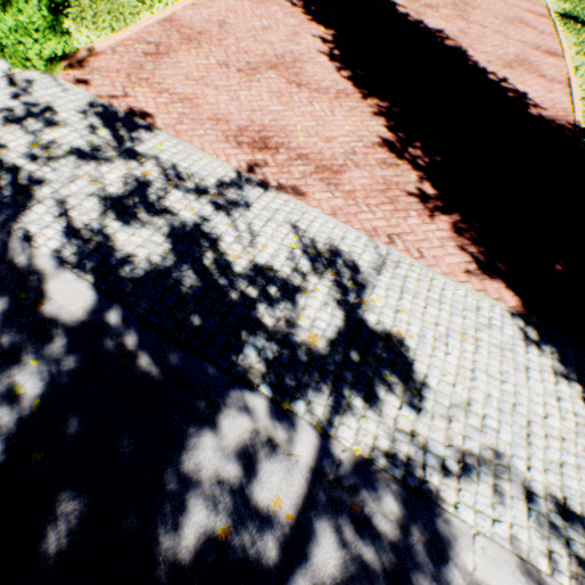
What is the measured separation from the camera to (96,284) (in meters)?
4.60

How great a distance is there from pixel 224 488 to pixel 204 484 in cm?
17

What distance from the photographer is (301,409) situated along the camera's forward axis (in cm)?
450

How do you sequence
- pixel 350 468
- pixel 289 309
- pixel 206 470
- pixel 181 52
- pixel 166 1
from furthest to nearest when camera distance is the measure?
pixel 166 1
pixel 181 52
pixel 289 309
pixel 350 468
pixel 206 470

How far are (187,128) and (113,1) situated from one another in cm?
496

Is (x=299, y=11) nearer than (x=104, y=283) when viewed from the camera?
No

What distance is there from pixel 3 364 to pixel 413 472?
13.2ft

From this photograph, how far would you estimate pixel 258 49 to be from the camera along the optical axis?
9.28 m

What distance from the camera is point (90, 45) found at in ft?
25.3

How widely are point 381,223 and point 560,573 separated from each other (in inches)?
179

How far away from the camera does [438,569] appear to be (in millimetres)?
4005

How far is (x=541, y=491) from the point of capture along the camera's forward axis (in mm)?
4801

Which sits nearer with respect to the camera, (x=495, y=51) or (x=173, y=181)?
(x=173, y=181)

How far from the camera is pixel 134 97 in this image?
7258 mm

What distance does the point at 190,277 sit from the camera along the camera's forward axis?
5.03m

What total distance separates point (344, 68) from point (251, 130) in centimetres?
376

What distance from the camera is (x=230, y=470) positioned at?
3.92 metres

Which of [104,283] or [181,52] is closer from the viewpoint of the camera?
[104,283]

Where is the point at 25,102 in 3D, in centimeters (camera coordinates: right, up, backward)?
(-431, 306, -618)

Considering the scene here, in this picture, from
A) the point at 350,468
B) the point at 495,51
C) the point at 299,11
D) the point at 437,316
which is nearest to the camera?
the point at 350,468

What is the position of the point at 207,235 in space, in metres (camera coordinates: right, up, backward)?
(-1.15, 0.78, -5.56)

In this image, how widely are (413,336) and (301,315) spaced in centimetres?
147

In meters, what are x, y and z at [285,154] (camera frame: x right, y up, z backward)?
(-0.13, 2.48, -7.38)
